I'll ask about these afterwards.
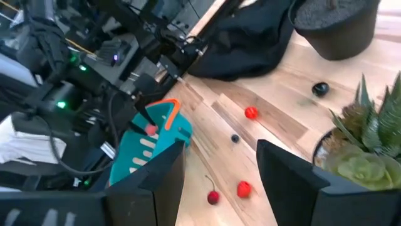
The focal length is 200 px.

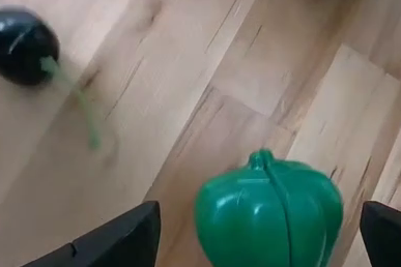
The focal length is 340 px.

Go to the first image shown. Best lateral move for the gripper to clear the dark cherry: left.
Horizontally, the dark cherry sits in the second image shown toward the left.
